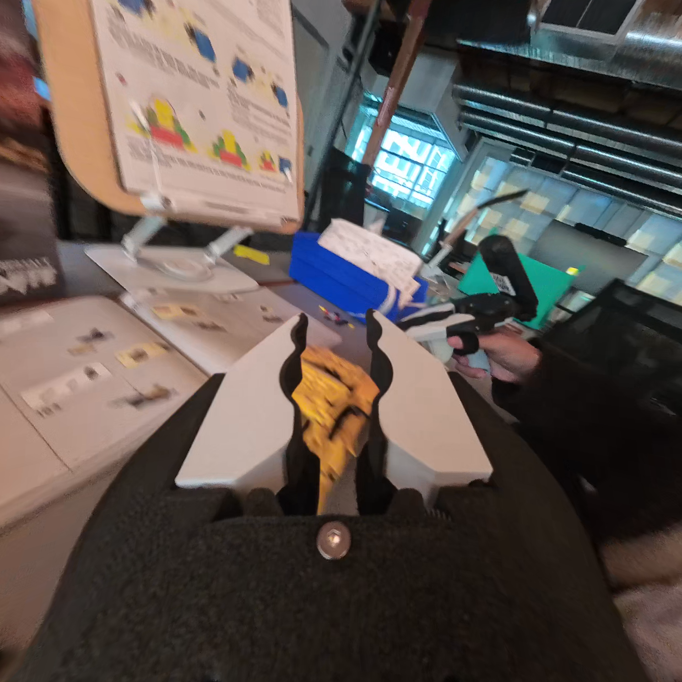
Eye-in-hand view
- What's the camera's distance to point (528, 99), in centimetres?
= 418.7
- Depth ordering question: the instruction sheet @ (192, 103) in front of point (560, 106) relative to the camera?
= yes
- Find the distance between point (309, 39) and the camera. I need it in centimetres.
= 380.3
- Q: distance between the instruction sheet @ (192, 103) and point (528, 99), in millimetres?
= 5817
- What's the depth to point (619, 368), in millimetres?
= 1011
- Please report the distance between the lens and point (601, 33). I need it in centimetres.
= 229.8
